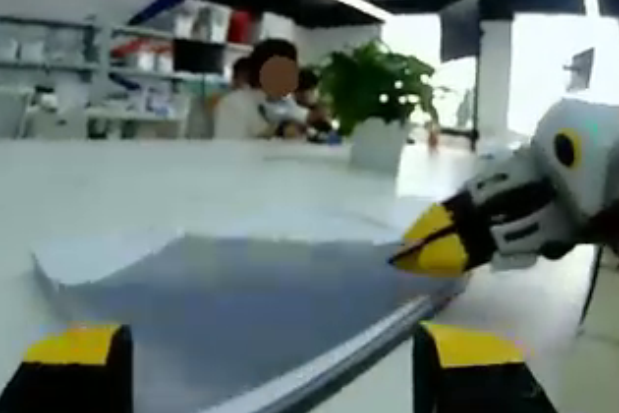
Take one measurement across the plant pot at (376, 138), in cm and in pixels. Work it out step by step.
Physical size ≈ 12.6 cm
Opposite edges: (352, 140), (402, 150)
Size in pixels = sqrt((402 - 352)^2 + (150 - 140)^2) = 51 px
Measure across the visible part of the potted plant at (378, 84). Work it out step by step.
Physical size ≈ 26.1 cm
Opposite edges: (362, 45), (404, 145)
Size in pixels = sqrt((404 - 362)^2 + (145 - 45)^2) = 108 px
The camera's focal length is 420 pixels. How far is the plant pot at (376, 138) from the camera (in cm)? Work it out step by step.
Distance = focal length * physical size / size in pixels = 420 * 12.6 / 51 = 103.8 cm
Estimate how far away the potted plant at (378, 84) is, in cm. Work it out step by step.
Distance = focal length * physical size / size in pixels = 420 * 26.1 / 108 = 101.5 cm
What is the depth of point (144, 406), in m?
0.145
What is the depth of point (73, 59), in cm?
488.7
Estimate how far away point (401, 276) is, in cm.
29.7
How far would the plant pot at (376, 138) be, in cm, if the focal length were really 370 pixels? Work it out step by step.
Distance = focal length * physical size / size in pixels = 370 * 12.6 / 51 = 91.4 cm
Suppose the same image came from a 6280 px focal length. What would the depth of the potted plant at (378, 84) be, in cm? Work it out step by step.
Distance = focal length * physical size / size in pixels = 6280 * 26.1 / 108 = 1517.7 cm
